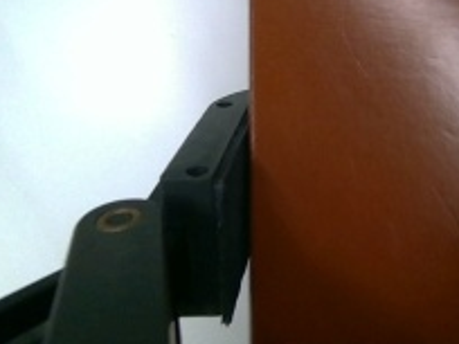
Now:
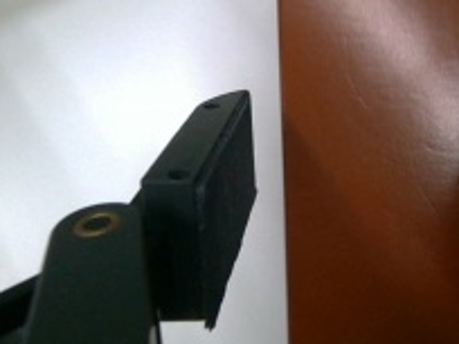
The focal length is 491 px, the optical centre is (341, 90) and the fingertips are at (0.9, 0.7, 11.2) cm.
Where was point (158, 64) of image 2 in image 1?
[110, 5]
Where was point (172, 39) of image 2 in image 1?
out of view
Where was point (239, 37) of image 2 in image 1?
out of view
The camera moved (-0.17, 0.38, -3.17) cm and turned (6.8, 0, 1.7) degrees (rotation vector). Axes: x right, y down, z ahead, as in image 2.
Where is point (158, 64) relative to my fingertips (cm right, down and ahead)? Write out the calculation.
Same point in image 1: (110, 5)
Lens distortion: small
Corrected for the turn = (110, 5) rotated by (-6.8, 0, -1.7) degrees = (111, 71)
Shift in x = 111 - 158 = -47 px
Pixels from centre = 111 - 341 = -230 px
Depth = (focal length * move right - pixels from centre * move ahead) / shift = (491 * (-0.17) - (-230) * (-3.17)) / (-47) = (-83.47 - 729.1) / (-47) = -812.57 / (-47) = 17.3 cm
Right of the camera = (x - centre x) * depth / focal length = (158 - 341) * 17.3 / 491 = -6.4 cm
Down from the camera = (y - centre y) * depth / focal length = (64 - 90) * 17.3 / 491 = -0.9 cm
From the fingertips = (right, down, depth) - fingertips = (-6.4, -0.9, 17.3) - (0.9, 0.7, 11.2) = (-7.3, -1.6, 6.1) cm
Is that point where the fingertips would close? no
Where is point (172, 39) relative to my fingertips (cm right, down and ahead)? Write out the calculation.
Same point in image 1: out of view, so can't triangulate
Estimated depth ≈ 17.7 cm
Right of the camera = (x - centre x) * depth / focal length = (172 - 341) * 17.7 / 491 = -6.1 cm
Down from the camera = (y - centre y) * depth / focal length = (39 - 90) * 17.7 / 491 = -1.8 cm
From the fingertips = (right, down, depth) - fingertips = (-6.1, -1.8, 17.7) - (0.9, 0.7, 11.2) = (-7.0, -2.5, 6.5) cm
Is that point where the fingertips would close? no
